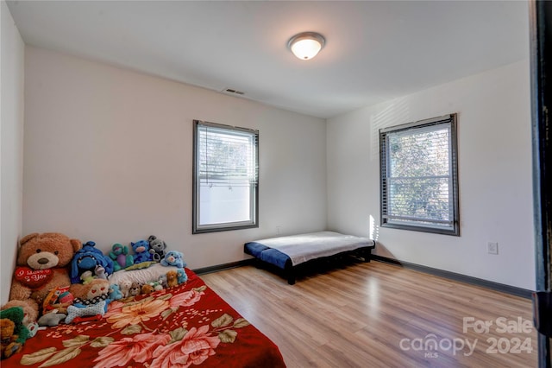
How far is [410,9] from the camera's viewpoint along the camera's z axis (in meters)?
1.93

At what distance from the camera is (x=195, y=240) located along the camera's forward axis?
11.0 ft

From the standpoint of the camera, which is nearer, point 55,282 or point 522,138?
point 55,282

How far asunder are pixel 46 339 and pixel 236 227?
7.58 ft

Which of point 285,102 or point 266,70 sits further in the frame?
point 285,102

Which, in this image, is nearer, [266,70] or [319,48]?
[319,48]

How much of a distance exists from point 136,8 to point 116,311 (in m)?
2.32

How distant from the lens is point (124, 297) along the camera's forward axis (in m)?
2.29

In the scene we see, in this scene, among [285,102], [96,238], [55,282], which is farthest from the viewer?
[285,102]

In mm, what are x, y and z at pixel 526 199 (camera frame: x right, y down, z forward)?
(2603, 166, 2674)

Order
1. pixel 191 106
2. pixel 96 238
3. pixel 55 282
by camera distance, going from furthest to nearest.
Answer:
pixel 191 106 > pixel 96 238 > pixel 55 282

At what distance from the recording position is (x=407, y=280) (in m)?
3.20

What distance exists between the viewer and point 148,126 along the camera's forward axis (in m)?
3.03

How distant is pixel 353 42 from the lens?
2.36m

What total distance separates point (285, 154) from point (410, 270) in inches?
99.2

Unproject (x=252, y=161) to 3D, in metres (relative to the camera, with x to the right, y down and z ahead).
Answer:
(-0.36, -0.33, 3.92)

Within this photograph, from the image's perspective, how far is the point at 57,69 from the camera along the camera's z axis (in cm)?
254

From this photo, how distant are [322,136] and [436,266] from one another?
2773mm

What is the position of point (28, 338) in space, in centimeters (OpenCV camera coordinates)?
(-154, 96, 161)

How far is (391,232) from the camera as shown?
3852mm

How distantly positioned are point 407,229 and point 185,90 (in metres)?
3.56

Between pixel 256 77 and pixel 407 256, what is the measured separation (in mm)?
3169

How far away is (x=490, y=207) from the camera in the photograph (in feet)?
9.60
